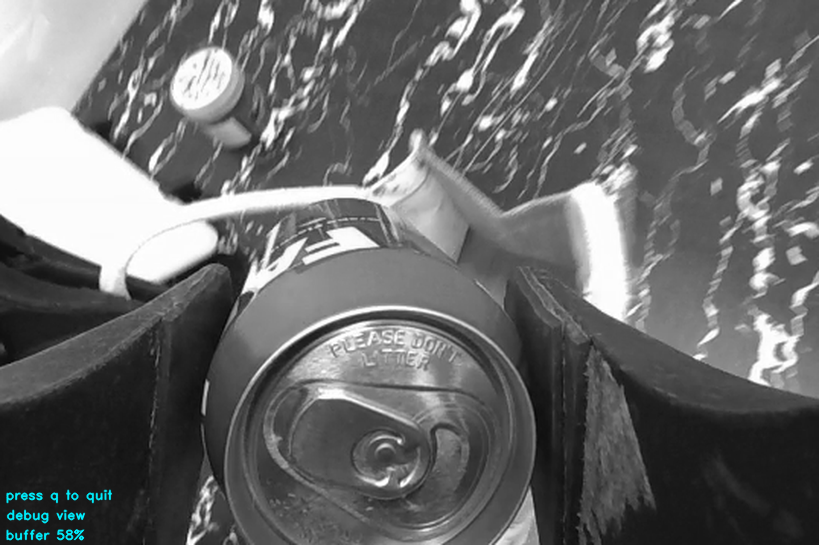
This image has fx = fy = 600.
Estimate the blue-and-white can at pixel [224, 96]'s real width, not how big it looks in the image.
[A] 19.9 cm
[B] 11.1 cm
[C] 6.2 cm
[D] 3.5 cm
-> [C] 6.2 cm
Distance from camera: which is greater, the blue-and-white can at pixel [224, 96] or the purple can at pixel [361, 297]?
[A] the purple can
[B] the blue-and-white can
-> [B] the blue-and-white can
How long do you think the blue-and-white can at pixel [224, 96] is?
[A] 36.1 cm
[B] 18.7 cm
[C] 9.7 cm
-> [C] 9.7 cm
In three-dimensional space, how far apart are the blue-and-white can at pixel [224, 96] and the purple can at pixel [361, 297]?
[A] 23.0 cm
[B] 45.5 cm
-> [B] 45.5 cm
